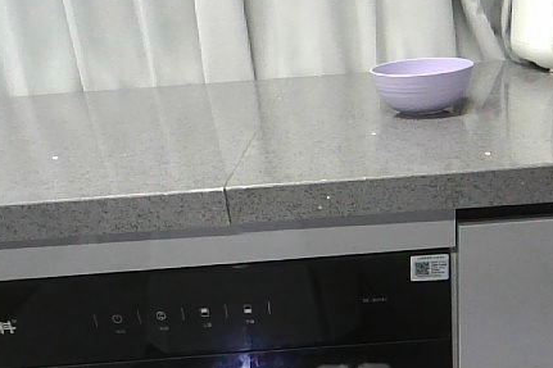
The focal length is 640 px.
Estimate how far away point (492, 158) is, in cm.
65.4
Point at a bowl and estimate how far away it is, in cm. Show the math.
Location: (420, 86)
Endpoints: (376, 85), (466, 85)
Size in the image = 466 - 376 = 90 px
Real size ≈ 11.3 cm
Depth = focal length × real size / size in the image = 640 × 11.3 / 90 = 80.4 cm
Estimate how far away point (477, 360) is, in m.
0.733
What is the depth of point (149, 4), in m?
1.165
